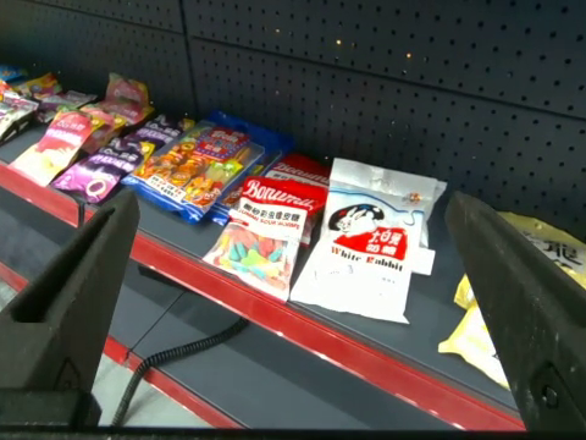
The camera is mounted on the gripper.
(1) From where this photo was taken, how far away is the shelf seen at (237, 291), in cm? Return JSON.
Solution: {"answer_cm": 49.5}
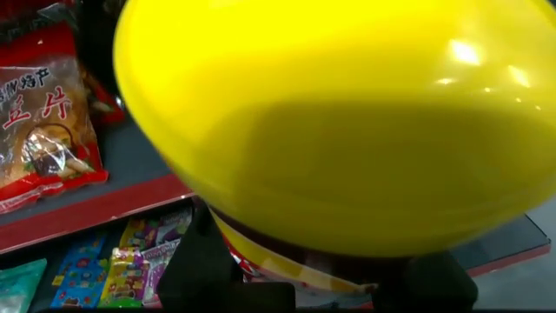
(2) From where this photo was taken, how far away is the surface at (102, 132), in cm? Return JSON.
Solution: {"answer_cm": 47.2}
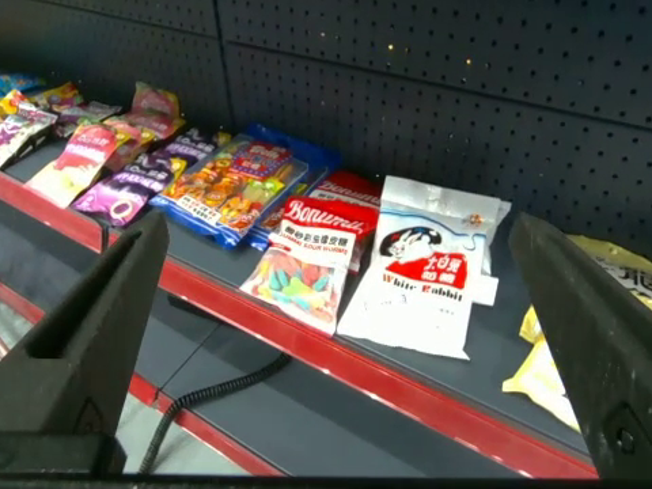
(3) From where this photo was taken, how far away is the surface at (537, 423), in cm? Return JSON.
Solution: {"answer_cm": 41.7}
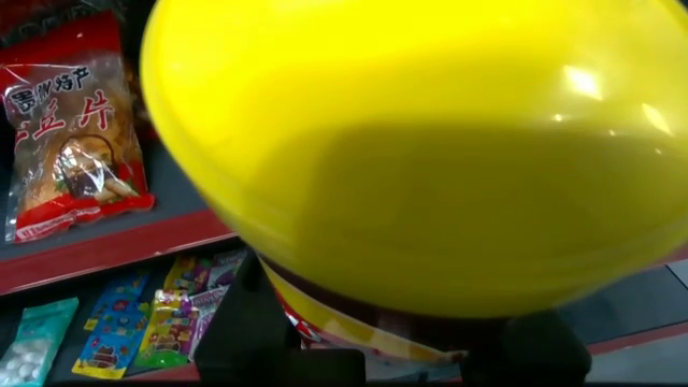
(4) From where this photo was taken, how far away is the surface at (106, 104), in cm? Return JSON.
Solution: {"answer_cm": 40.4}
